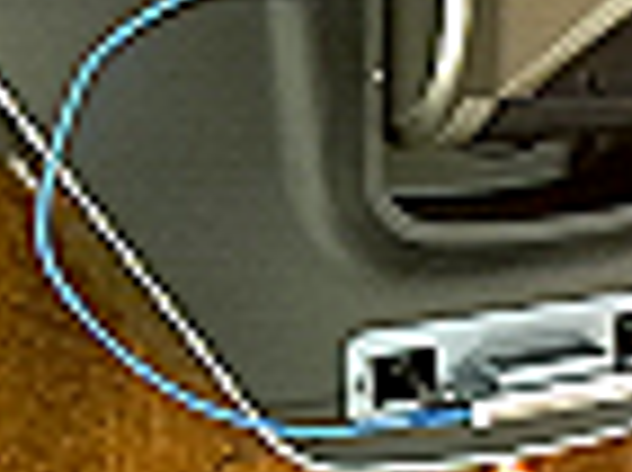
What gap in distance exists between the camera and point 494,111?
0.35 m

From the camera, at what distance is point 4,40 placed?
1.118 ft

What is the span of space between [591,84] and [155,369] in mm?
241

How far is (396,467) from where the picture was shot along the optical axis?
0.42 metres

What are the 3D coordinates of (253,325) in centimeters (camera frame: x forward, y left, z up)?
(38.7, 3.1, -4.3)

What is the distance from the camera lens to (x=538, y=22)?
0.30 m

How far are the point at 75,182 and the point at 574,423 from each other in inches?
11.85

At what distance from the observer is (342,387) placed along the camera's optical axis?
0.41 metres

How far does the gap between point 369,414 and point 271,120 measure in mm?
155

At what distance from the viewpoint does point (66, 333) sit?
682 mm

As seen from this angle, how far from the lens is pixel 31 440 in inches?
27.09

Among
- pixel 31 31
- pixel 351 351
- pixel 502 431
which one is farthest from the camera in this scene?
pixel 502 431

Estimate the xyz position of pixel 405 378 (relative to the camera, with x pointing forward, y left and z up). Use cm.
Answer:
(41.5, -4.5, -7.3)

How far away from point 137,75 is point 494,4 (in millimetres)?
152

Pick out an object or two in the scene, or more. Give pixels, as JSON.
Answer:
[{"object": "blue cable", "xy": [48, 218]}]

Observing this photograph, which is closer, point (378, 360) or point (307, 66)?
point (307, 66)

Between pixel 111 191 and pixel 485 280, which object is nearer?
pixel 111 191

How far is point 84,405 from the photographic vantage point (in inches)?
27.54
